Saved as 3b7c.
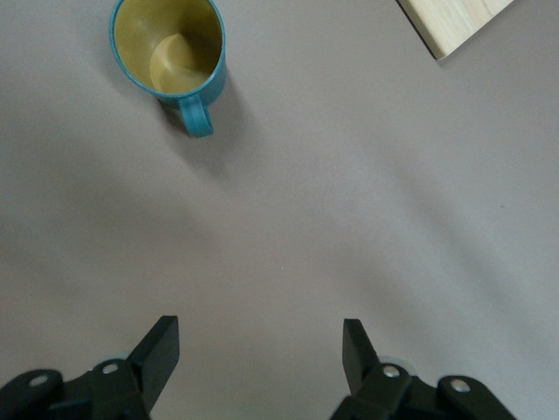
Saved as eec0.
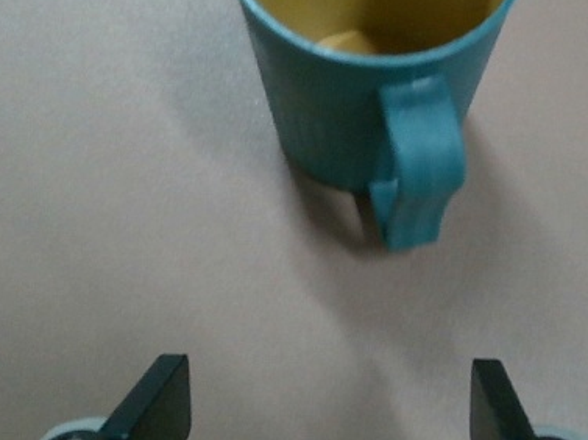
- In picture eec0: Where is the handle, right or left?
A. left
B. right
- B. right
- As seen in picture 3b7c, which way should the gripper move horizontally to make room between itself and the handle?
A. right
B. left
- A. right
